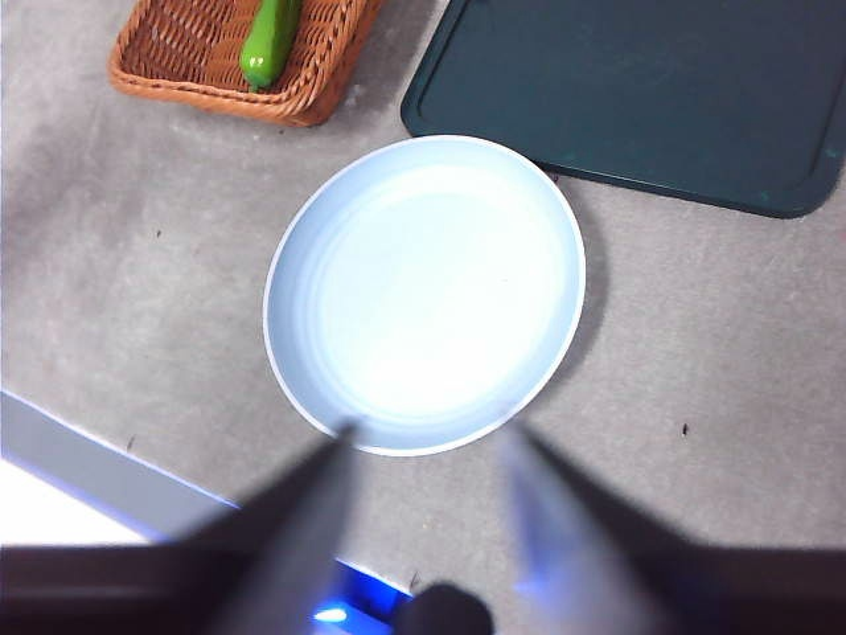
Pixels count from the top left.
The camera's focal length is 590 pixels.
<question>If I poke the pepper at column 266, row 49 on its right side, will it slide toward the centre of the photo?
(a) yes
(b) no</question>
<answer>(b)</answer>
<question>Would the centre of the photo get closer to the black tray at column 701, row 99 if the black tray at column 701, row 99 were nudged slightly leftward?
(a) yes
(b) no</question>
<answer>(a)</answer>
